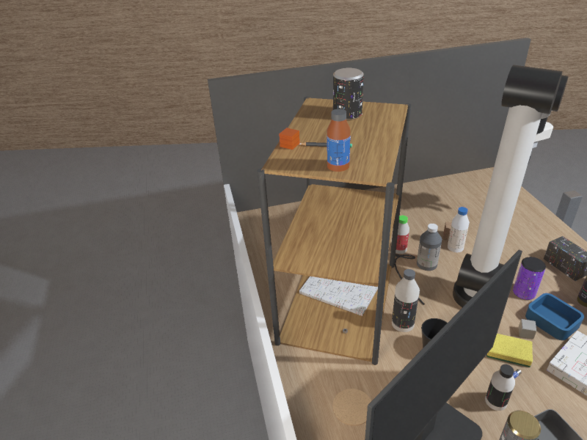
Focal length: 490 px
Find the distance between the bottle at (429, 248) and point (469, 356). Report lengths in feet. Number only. 1.7
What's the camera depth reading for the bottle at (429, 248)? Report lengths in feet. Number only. 5.1
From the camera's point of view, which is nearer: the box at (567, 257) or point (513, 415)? point (513, 415)
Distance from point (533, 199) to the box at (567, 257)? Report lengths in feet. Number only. 1.4
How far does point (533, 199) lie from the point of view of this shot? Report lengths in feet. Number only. 6.2
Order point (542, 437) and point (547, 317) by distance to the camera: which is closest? point (542, 437)
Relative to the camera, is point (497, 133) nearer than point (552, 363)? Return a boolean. False
